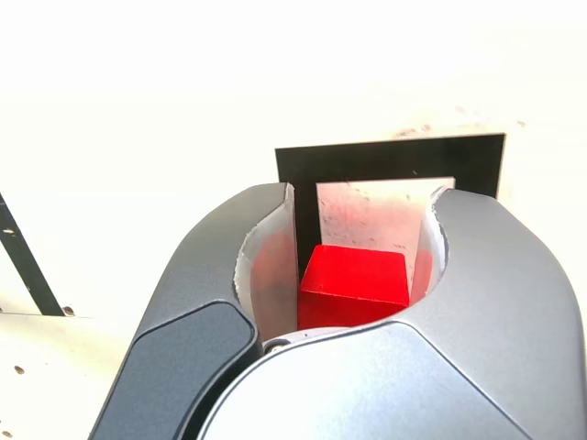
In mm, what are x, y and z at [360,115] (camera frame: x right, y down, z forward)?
(30, -45, 152)

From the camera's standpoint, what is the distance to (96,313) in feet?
0.800

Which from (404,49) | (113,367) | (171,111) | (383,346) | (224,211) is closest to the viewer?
(383,346)

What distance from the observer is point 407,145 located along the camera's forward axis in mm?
154

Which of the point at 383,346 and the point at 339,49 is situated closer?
the point at 383,346

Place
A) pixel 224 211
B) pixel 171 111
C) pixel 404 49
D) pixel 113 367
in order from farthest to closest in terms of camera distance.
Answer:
pixel 113 367 → pixel 171 111 → pixel 404 49 → pixel 224 211

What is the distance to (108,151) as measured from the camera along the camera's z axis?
0.603 ft

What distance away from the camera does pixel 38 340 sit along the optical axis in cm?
27.1

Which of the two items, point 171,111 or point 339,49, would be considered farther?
point 171,111

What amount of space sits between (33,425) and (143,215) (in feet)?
0.935

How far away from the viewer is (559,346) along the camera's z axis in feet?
0.188

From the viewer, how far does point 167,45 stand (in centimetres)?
15.4

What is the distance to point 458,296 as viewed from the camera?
67 mm

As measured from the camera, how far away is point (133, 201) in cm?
19.5

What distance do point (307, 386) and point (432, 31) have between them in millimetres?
134

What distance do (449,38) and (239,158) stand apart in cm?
10.0

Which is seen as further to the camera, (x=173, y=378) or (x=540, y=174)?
(x=540, y=174)

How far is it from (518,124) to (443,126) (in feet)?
0.094

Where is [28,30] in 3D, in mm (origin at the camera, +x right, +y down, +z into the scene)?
(-120, -87, 163)

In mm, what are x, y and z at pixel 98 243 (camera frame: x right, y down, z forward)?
(-116, 14, 214)

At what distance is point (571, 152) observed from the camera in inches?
5.63

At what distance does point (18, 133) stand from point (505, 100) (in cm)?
23.5

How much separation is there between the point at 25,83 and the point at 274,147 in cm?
12.9
